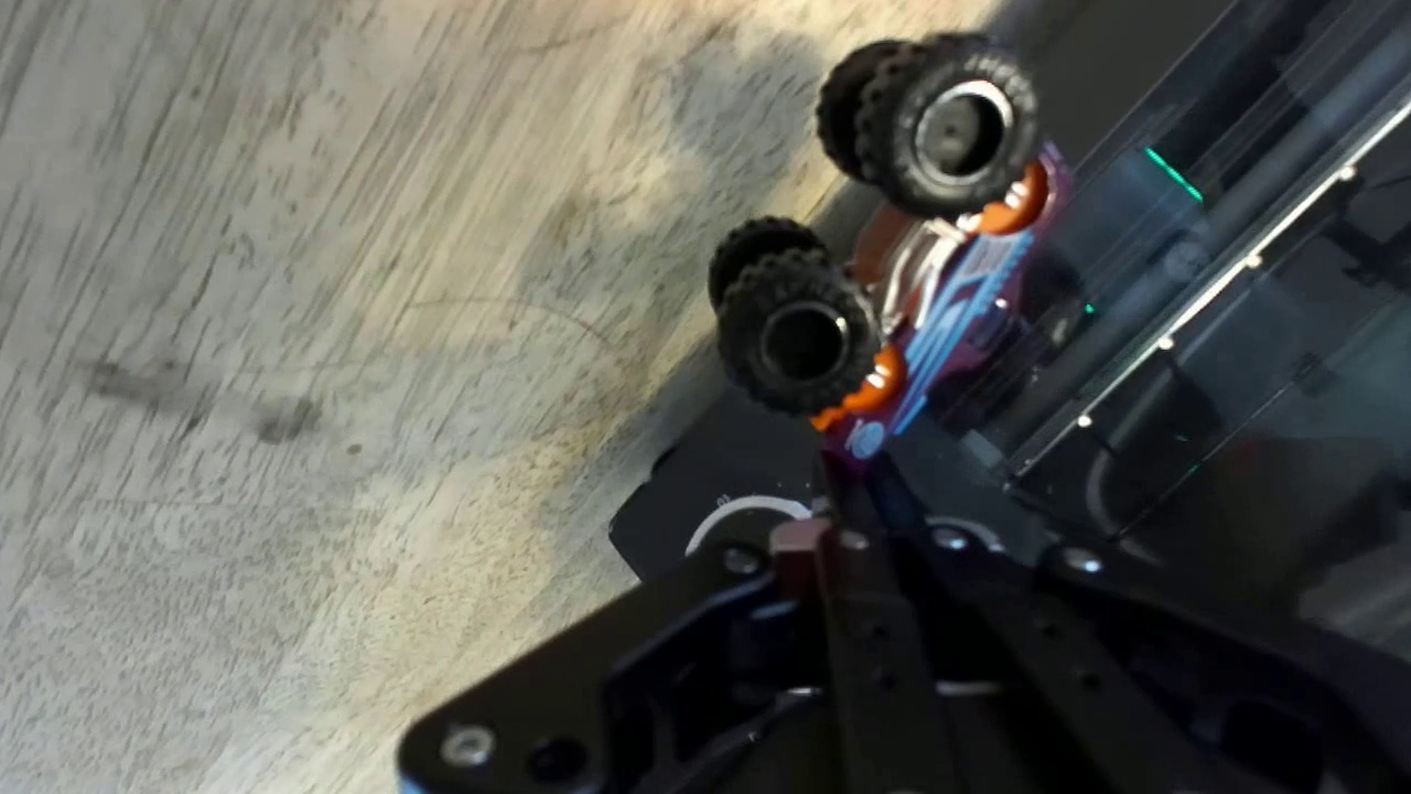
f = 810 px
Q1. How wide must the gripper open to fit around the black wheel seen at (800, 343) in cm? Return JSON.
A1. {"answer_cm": 2.7}

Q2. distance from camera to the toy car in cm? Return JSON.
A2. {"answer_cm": 13.3}

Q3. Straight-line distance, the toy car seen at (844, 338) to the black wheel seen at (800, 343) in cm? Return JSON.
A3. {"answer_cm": 0.7}

